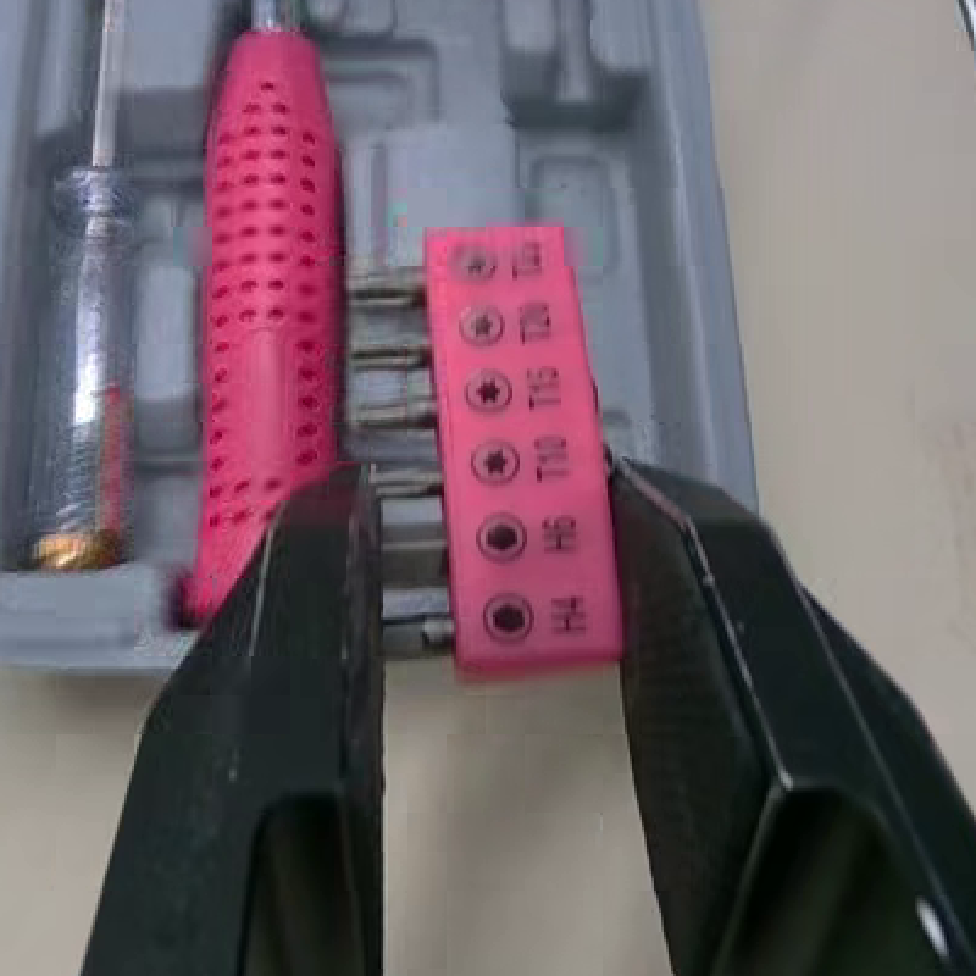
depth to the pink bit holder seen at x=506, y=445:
10 cm
